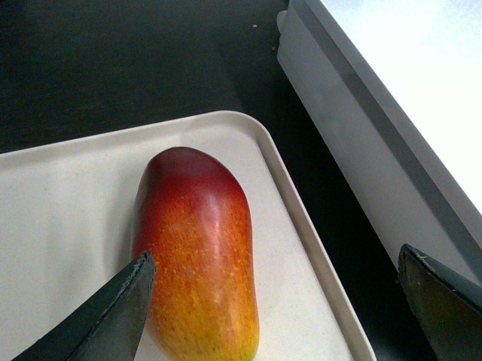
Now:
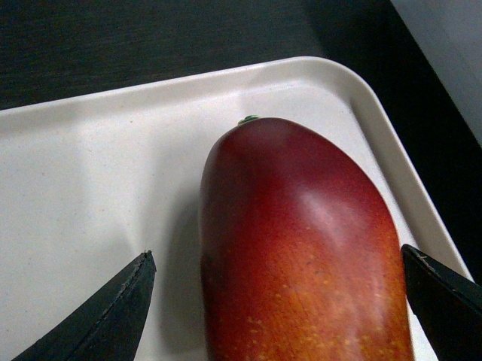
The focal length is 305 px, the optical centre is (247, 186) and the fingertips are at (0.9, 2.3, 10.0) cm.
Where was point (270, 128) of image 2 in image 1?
[177, 150]
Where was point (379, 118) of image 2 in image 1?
[271, 148]
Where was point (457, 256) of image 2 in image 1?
[315, 233]
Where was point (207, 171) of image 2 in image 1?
[142, 178]
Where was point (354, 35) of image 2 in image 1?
[264, 95]
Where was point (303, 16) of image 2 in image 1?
[230, 83]
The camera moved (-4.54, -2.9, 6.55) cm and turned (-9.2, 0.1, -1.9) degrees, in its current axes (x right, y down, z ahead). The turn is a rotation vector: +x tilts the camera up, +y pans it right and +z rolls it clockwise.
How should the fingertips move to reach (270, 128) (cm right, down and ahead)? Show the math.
Match in image 1: (177, 150)
Lens distortion: small
Corrected for the turn = (177, 150) rotated by (9.2, -0.1, 1.9) degrees = (176, 96)
Parallax in x = 176 - 270 = -94 px
Pixels from centre = 176 - 247 = -71 px
Depth = (focal length * move right - pixels from centre * move ahead) / parallax = (305 * (-4.54) - (-71) * 6.55) / (-94) = (-1384.7 - (-465.05)) / (-94) = -919.65 / (-94) = 9.8 cm
Right of the camera = (x - centre x) * depth / focal length = (270 - 247) * 9.8 / 305 = 0.7 cm
Down from the camera = (y - centre y) * depth / focal length = (128 - 186) * 9.8 / 305 = -1.9 cm
From the fingertips = (right, down, depth) - fingertips = (0.7, -1.9, 9.8) - (0.9, 2.3, 10.0) = (-0.2, -4.2, -0.2) cm
Between the fingers? no
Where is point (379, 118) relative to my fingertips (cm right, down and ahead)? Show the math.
Match in image 1: (271, 148)
Lens distortion: small
Corrected for the turn = (271, 148) rotated by (9.2, -0.1, 1.9) degrees = (273, 98)
Parallax in x = 273 - 379 = -106 px
Pixels from centre = 273 - 247 = 26 px
Depth = (focal length * move right - pixels from centre * move ahead) / parallax = (305 * (-4.54) - 26 * 6.55) / (-106) = (-1384.7 - 170.3) / (-106) = -1555 / (-106) = 14.7 cm
Right of the camera = (x - centre x) * depth / focal length = (379 - 247) * 14.7 / 305 = 6.4 cm
Down from the camera = (y - centre y) * depth / focal length = (118 - 186) * 14.7 / 305 = -3.3 cm
From the fingertips = (right, down, depth) - fingertips = (6.4, -3.3, 14.7) - (0.9, 2.3, 10.0) = (5.5, -5.6, 4.7) cm
Between the fingers? no
